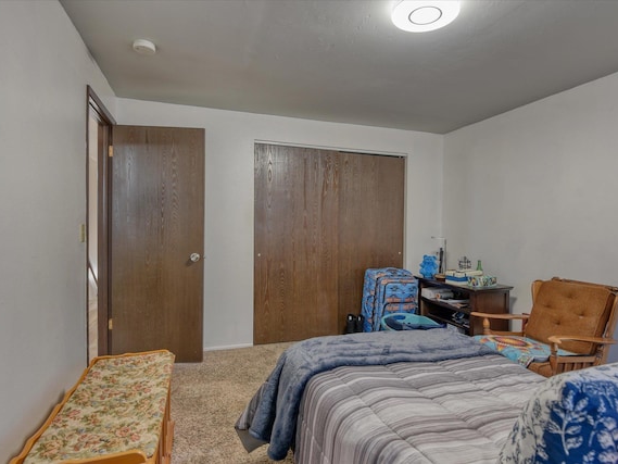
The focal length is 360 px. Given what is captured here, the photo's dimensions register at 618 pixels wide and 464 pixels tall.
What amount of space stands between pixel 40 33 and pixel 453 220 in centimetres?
394

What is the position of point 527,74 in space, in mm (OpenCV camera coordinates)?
(1608, -1159, 2575)

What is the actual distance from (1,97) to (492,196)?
3.77 metres

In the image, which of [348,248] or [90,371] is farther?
[348,248]

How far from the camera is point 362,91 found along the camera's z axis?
3.02 metres

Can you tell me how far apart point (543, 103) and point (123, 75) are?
3488 mm

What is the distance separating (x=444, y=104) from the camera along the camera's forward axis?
329 cm

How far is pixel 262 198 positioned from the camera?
377 centimetres

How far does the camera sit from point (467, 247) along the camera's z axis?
394 cm

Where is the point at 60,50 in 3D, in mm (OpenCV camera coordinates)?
(-1257, -919, 1836)

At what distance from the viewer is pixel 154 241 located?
125 inches

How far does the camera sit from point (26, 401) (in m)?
1.45

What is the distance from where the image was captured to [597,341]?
7.19 ft

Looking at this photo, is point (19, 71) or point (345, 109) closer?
point (19, 71)

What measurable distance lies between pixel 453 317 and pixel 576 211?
1.44m

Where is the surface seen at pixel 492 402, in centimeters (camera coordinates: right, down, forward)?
(70, 65, 134)

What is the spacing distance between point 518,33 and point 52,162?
2.58m

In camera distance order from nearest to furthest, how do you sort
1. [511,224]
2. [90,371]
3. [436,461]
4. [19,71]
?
[436,461], [19,71], [90,371], [511,224]

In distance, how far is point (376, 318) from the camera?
373cm

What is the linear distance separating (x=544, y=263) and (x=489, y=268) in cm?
62

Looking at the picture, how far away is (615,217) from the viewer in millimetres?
2538

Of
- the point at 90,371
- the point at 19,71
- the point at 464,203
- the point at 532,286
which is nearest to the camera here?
the point at 19,71

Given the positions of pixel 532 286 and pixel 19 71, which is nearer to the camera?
pixel 19 71
